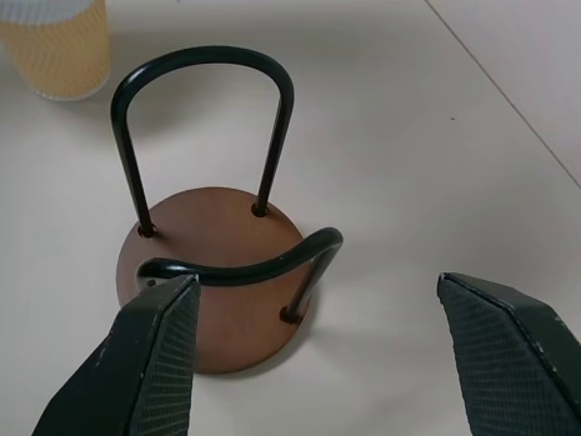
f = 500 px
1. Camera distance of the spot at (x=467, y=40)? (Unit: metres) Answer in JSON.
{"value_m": 0.393}
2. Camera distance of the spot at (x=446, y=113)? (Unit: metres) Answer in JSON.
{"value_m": 0.357}
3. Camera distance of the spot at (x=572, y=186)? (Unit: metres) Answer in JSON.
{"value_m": 0.348}
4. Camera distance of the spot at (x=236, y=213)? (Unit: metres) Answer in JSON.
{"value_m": 0.286}
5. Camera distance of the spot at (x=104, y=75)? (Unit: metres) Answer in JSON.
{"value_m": 0.311}
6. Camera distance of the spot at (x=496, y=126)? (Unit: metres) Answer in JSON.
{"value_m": 0.360}
